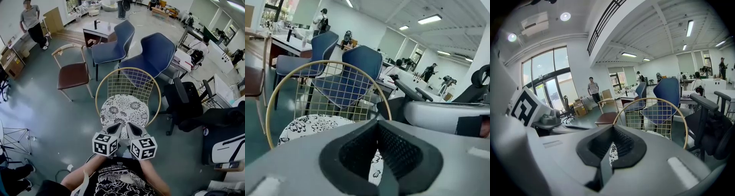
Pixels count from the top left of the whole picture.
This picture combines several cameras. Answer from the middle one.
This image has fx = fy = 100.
Work out how far the spot at column 375, row 23 is from the camera's viewpoint.
A. 2.9 m
B. 4.2 m
C. 2.1 m
D. 6.0 m
-> B
Work out how far the cushion at column 304, row 126 is from the camera's viewpoint.
A. 0.2 m
B. 0.4 m
-> B
Work out how far the spot at column 450, row 63 is from the camera's viewpoint.
A. 8.6 m
B. 4.2 m
-> B
